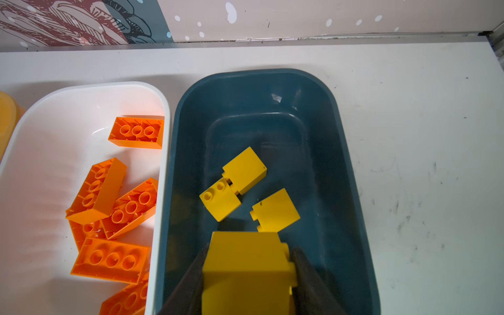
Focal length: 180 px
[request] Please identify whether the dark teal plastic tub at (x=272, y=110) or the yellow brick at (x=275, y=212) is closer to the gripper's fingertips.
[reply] the yellow brick
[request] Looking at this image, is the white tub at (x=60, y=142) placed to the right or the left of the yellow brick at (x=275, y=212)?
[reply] left
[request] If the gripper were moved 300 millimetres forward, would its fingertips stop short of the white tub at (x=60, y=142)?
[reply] no
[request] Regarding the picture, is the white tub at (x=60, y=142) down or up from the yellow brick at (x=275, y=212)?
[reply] up
